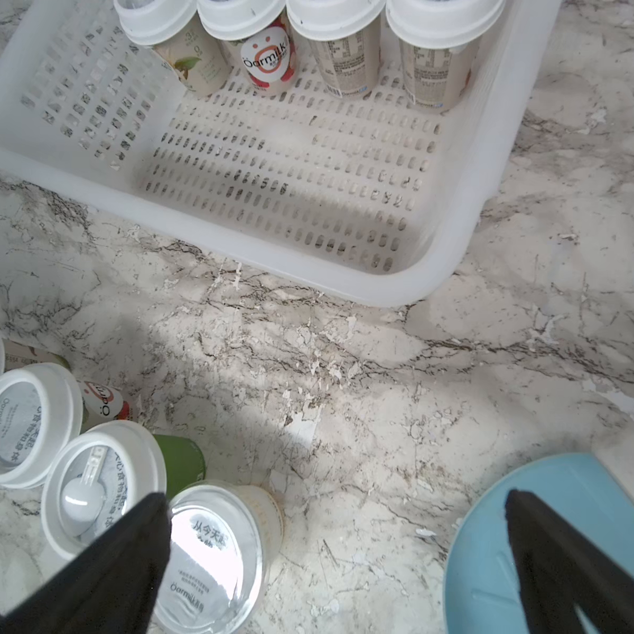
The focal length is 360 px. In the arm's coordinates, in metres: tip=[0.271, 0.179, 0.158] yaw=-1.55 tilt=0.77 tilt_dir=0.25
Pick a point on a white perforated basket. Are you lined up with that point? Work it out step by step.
White perforated basket: pixel (259, 257)
Going straight down, the gripper lands at: (380, 462)
Gap right in the picture ≈ -0.046 m
Gap up in the picture ≈ 0.095 m
Picture right, in the arm's axes = (cos(yaw), sin(yaw)) = (cos(-1.55), sin(-1.55)) = (0.021, -1.000)
Picture up, in the arm's axes = (-sin(yaw), cos(yaw)) = (1.000, 0.021)
Move = gap right · picture right + gap up · picture up = -0.046 · (0.021, -1.000) + 0.095 · (1.000, 0.021) = (0.094, 0.048) m
Target = tip + move = (0.271, 0.179) + (0.094, 0.048) = (0.365, 0.227) m
Length of the move = √(0.094² + 0.048²) = 0.106 m
Lined up (within 0.02 m)? 0.106 ≥ 0.02, so no
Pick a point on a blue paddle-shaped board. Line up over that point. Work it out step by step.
Blue paddle-shaped board: pixel (618, 527)
Going straight down, the gripper lands at: (380, 462)
Gap right in the picture ≈ 0.132 m
Gap up in the picture ≈ -0.029 m
Picture right, in the arm's axes = (cos(yaw), sin(yaw)) = (cos(-1.55), sin(-1.55)) = (0.021, -1.000)
Picture up, in the arm's axes = (-sin(yaw), cos(yaw)) = (1.000, 0.021)
Move = gap right · picture right + gap up · picture up = 0.132 · (0.021, -1.000) + (-0.029) · (1.000, 0.021) = (-0.026, -0.133) m
Target = tip + move = (0.271, 0.179) + (-0.026, -0.133) = (0.245, 0.046) m
Length of the move = √((-0.026)² + (-0.133)²) = 0.136 m
Lined up to begin with (within 0.02 m)? 0.136 ≥ 0.02, so no
